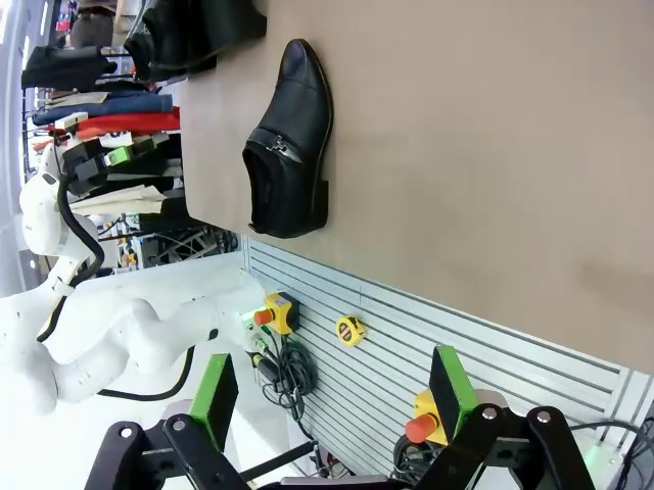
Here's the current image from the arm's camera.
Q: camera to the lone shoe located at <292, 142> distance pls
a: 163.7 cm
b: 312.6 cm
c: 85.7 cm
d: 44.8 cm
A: d
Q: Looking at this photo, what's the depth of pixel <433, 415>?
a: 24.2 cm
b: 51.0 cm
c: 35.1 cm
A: b
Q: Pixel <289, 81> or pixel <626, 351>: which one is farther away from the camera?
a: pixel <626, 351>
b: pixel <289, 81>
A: b
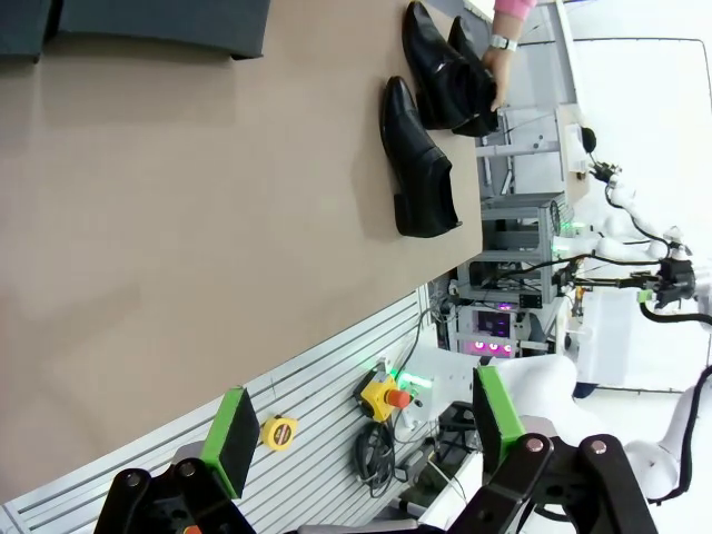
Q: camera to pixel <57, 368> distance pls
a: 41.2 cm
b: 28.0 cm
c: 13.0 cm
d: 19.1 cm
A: b
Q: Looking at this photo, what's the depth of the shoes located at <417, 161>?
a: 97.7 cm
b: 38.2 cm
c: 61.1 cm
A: c
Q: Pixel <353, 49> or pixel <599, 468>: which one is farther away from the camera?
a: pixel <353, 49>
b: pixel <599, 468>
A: a
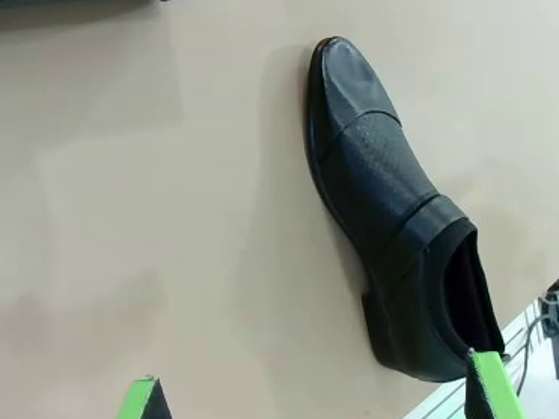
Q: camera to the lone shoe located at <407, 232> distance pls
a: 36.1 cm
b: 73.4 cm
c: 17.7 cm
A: a
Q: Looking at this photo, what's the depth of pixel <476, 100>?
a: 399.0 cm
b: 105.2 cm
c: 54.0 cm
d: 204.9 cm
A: c
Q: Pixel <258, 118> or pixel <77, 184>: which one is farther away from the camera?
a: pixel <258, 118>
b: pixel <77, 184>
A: a
